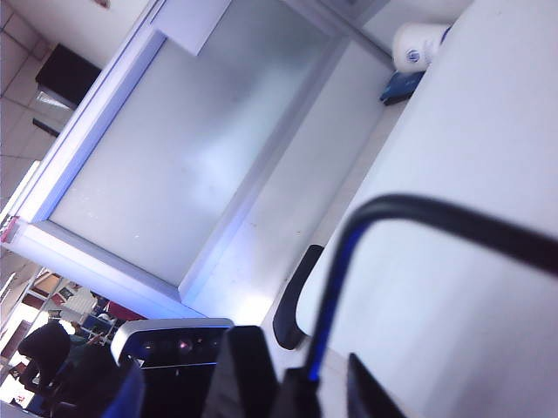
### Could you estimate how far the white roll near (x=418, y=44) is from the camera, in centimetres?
58.0 centimetres, roughly.

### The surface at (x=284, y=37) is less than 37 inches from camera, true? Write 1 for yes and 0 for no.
1

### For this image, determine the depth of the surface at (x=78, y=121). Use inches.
24.8 inches or so.

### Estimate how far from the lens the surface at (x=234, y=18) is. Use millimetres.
That's 704 millimetres.

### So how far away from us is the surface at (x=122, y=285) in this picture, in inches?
Roughly 25.3 inches from the viewpoint.

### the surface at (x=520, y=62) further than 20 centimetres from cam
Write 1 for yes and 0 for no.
1

